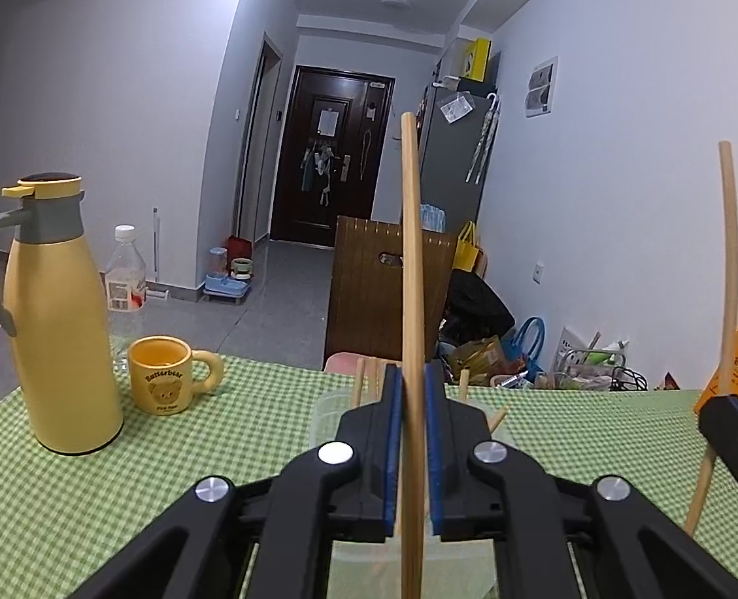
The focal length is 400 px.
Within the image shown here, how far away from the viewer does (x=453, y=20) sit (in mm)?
3233

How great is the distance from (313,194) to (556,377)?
13.208ft

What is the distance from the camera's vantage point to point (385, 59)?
4103mm

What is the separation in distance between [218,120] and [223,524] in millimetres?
2884

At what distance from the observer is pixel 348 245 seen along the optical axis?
1.289m

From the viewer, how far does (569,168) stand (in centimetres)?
164.4

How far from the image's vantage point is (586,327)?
55.59 inches

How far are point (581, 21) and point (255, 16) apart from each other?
2.345m

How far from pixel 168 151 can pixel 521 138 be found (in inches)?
91.46

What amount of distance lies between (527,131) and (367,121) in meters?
2.628

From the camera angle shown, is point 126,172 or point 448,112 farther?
point 448,112

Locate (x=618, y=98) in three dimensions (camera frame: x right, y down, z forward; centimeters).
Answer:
(98.1, -80.0, 122.7)

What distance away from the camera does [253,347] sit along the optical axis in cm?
224.0

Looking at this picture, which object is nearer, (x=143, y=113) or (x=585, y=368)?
(x=585, y=368)

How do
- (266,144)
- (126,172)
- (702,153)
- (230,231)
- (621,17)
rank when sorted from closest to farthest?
1. (702,153)
2. (621,17)
3. (126,172)
4. (230,231)
5. (266,144)

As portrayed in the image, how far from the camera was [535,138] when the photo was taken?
2.045 m

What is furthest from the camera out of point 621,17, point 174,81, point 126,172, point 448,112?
point 448,112

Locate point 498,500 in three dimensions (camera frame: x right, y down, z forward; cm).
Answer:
(2.5, 4.1, 7.1)

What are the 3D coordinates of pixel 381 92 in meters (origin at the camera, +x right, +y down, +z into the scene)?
(0.102, -2.403, 4.245)

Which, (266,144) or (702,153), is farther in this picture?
(266,144)

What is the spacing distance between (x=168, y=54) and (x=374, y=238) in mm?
2184

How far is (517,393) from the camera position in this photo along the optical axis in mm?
698

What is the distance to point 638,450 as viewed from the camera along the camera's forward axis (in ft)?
1.752
